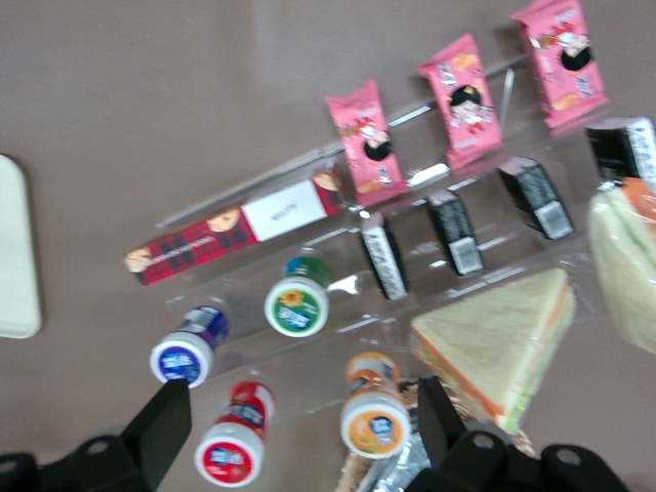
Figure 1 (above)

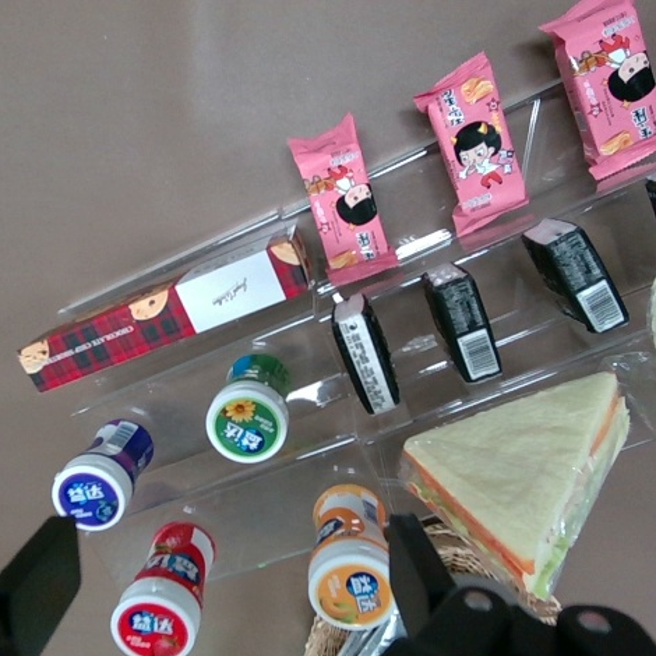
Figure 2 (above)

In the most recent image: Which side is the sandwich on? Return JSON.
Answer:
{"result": "right"}
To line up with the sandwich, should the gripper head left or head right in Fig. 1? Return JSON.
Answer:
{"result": "right"}
